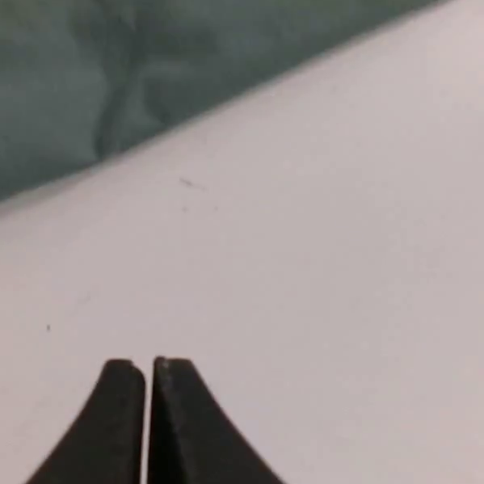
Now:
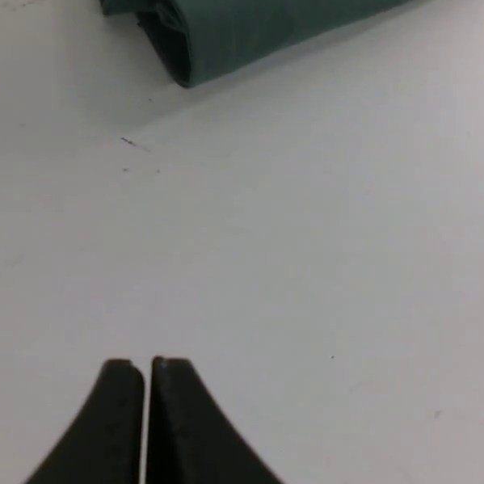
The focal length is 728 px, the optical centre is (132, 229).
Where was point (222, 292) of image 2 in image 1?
[282, 322]
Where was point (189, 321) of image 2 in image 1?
[251, 352]
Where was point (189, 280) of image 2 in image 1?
[250, 313]
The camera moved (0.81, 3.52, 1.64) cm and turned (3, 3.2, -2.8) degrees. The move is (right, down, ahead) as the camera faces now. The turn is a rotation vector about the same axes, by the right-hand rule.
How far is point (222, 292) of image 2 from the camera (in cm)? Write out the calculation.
Match in image 1: (282, 322)
Lens distortion: small
With the camera's turn undone = (282, 322) rotated by (-3, -3.2, 2.8) degrees = (236, 366)
Shift in y = 366 - 292 = 74 px
Pixels from centre = 366 - 229 = 137 px
Depth = (focal length × move down - pixels from centre × move ahead) / shift = (728 × 3.52 - 137 × 1.64) / 74 = (2562.56 - 224.68) / 74 = 2337.88 / 74 = 31.6 cm
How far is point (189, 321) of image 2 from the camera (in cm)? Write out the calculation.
Match in image 1: (251, 352)
Lens distortion: small
With the camera's turn undone = (251, 352) rotated by (-3, -3.2, 2.8) degrees = (204, 395)
Shift in y = 395 - 321 = 74 px
Pixels from centre = 395 - 229 = 166 px
Depth = (focal length × move down - pixels from centre × move ahead) / shift = (728 × 3.52 - 166 × 1.64) / 74 = (2562.56 - 272.24) / 74 = 2290.32 / 74 = 31.0 cm
